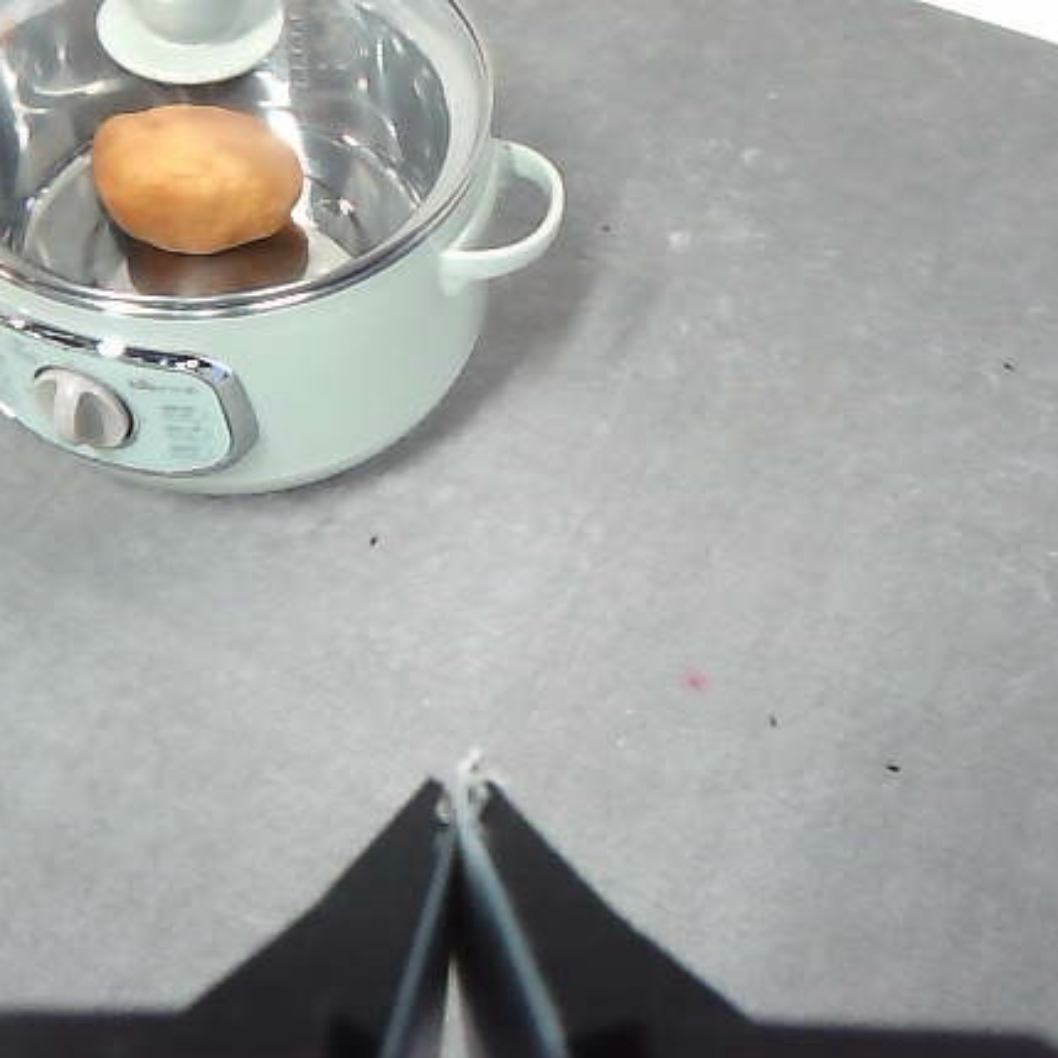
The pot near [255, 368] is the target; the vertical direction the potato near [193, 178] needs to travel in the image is down.
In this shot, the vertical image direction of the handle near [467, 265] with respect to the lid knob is down.
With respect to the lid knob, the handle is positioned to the right in the frame.
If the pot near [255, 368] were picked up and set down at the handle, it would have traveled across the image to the right.
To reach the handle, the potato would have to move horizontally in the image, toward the right.
